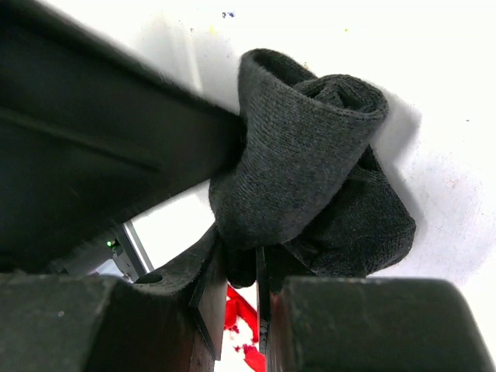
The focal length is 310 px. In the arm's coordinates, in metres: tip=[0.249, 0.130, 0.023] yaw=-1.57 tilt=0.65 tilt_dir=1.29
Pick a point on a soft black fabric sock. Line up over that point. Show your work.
Soft black fabric sock: at (307, 189)
Going straight down, the gripper lands at: (261, 204)
Offset right in the image ~ 0.034 m
Offset up in the image ~ 0.044 m
Image right, in the arm's axes = (cos(yaw), sin(yaw)) = (cos(-1.57), sin(-1.57)) = (0.001, -1.000)
Image up, in the arm's axes = (-sin(yaw), cos(yaw)) = (1.000, 0.001)
Move = offset right * image right + offset up * image up = 0.034 * (0.001, -1.000) + 0.044 * (1.000, 0.001) = (0.044, -0.034) m
New position = tip + move = (0.249, 0.130) + (0.044, -0.034) = (0.293, 0.096) m
Length of the move = sqrt(0.044**2 + (-0.034)**2) = 0.056 m
Lined up before moving (within 0.02 m)? 0.056 >= 0.02, so no
